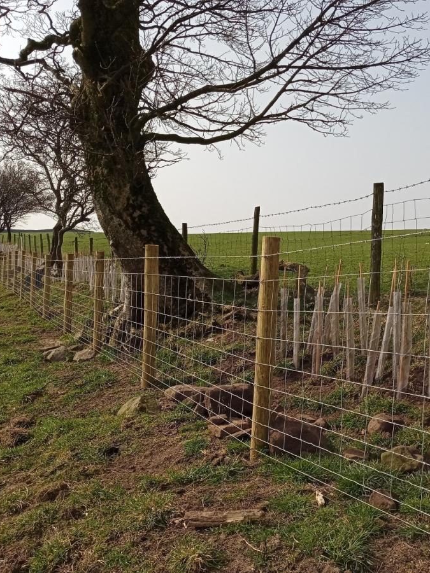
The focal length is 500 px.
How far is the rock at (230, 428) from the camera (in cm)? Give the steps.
Edge pixels: (208, 429), (251, 423)
Physical span ≈ 37.3 cm
Span in pixels = √((251 - 208)² + (429 - 423)²) = 43 px
Distance = focal length · physical span / span in pixels = 500 · 37.3 / 43 = 433.7 cm
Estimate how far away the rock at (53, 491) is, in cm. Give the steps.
Edge pixels: (36, 498), (68, 486)
Physical span ≈ 24.9 cm
Span in pixels = √((68 - 36)² + (498 - 486)²) = 34 px
Distance = focal length · physical span / span in pixels = 500 · 24.9 / 34 = 366.2 cm
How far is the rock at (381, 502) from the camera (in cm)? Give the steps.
Edge pixels: (369, 495), (397, 507)
Physical span ≈ 18.1 cm
Span in pixels = √((397 - 369)² + (507 - 495)²) = 30 px
Distance = focal length · physical span / span in pixels = 500 · 18.1 / 30 = 301.7 cm
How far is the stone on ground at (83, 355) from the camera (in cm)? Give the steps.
Edge pixels: (72, 359), (96, 353)
Physical span ≈ 36.8 cm
Span in pixels = √((96 - 72)² + (359 - 353)²) = 25 px
Distance = focal length · physical span / span in pixels = 500 · 36.8 / 25 = 736.0 cm
